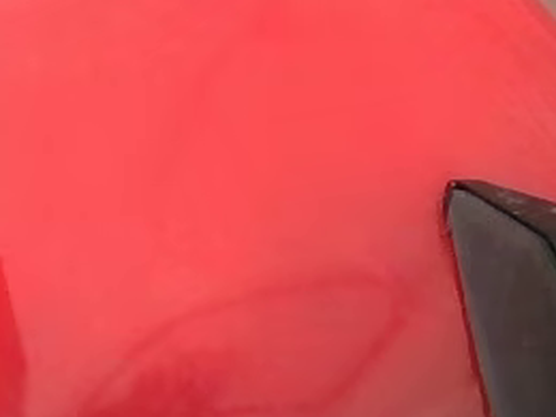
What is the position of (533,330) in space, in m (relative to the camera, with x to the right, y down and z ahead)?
(0.029, 0.014, 0.102)

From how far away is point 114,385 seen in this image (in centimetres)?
12.7

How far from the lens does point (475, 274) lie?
0.387 feet

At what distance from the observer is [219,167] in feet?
0.46

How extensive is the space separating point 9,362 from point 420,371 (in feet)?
0.21

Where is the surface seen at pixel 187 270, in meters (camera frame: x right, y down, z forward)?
(-0.015, 0.010, 0.133)

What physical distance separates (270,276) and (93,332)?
29mm

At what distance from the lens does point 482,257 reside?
0.12 metres

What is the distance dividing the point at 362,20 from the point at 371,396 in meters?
0.07

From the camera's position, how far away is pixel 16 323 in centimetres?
13.2

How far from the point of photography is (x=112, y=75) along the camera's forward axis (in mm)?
149

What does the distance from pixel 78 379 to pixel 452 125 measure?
0.07 metres

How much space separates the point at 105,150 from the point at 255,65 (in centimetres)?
3.0

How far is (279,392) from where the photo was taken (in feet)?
0.41

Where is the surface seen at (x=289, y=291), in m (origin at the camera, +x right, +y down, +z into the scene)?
(0.002, 0.013, 0.131)

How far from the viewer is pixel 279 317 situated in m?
0.13

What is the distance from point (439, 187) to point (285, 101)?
0.03 metres

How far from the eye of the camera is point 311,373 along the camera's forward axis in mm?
127
